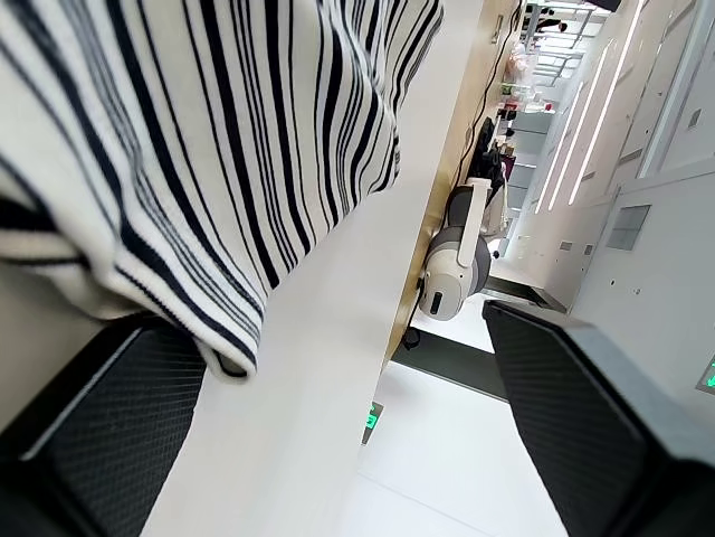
camera-to-pixel x=191, y=356 distance (centimetres): 7.9
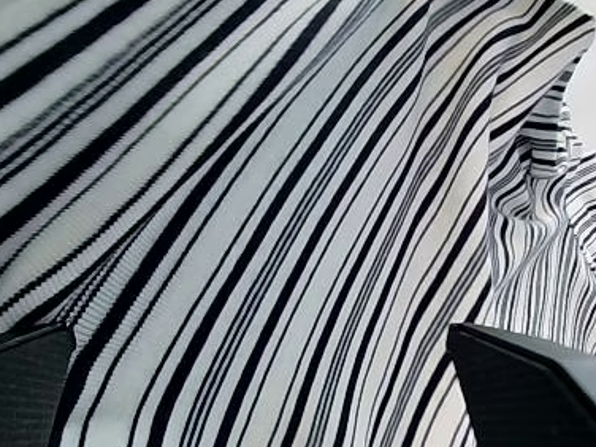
camera-to-pixel x=221, y=94 distance (centimetres): 13.4
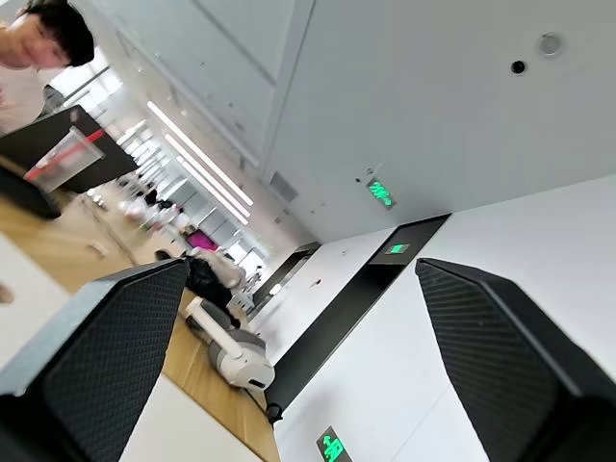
camera-to-pixel x=22, y=39 distance (centimetres): 79.0
